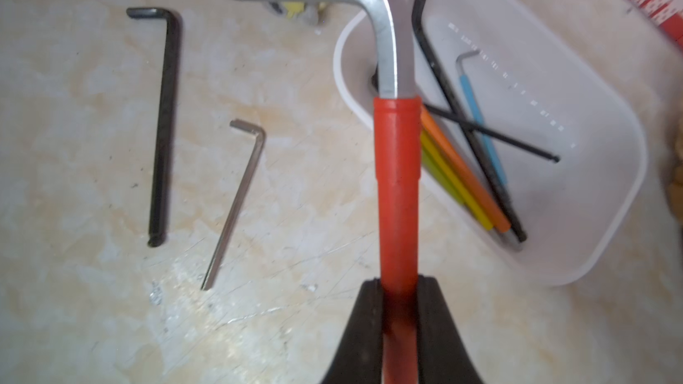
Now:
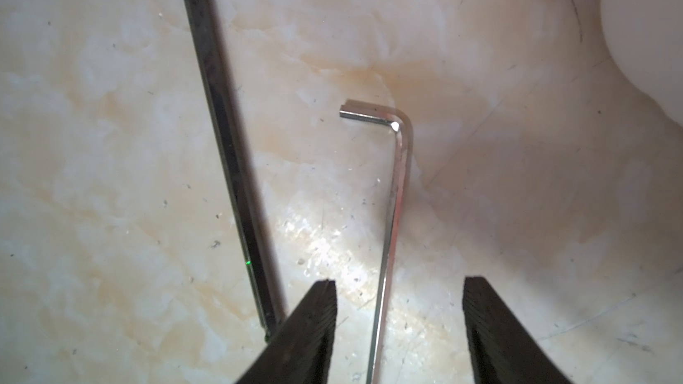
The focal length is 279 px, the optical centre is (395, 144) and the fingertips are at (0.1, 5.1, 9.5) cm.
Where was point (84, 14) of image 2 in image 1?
[101, 53]
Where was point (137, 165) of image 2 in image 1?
[100, 134]
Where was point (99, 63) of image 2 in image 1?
[99, 78]
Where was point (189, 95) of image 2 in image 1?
[148, 103]
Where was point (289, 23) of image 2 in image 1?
[216, 79]
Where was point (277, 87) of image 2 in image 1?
[200, 107]
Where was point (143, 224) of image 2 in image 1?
[89, 168]
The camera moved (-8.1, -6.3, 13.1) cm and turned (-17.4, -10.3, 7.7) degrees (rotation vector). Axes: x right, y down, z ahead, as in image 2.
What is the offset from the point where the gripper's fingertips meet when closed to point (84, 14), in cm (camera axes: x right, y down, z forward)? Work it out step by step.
Match in image 1: (101, 53)
Lens distortion: small, but non-square pixels can throw off triangulation
Depth by eye ≈ 13.2 cm
Right of the camera ≈ -14.8 cm
Down from the camera ≈ -5.7 cm
From the fingertips = (right, down, depth) - fingertips = (-14.8, -5.7, 13.2) - (0.1, 5.1, 9.5) = (-14.9, -10.8, 3.7) cm
Between the fingers? no
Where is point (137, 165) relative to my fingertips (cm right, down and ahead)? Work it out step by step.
Match in image 1: (100, 134)
Lens distortion: small
Without the rotation = (100, 134) rotated by (17.4, 10.3, -7.7) degrees = (178, 87)
Parallax in y = 87 - 165 = -78 px
Pixels from centre = 87 - 144 = -57 px
Depth = (focal length × move down - pixels from centre × move ahead) / parallax = (279 × (-6.3) - (-57) × 13.1) / (-78) = (-1757.7 - (-746.7)) / (-78) = -1011 / (-78) = 13.0 cm
Right of the camera = (x - centre x) × depth / focal length = (137 - 395) × 13.0 / 279 = -12.0 cm
Down from the camera = (y - centre y) × depth / focal length = (165 - 144) × 13.0 / 279 = 1.0 cm
From the fingertips = (right, down, depth) - fingertips = (-12.0, 1.0, 13.0) - (0.1, 5.1, 9.5) = (-12.1, -4.1, 3.5) cm
Between the fingers? no
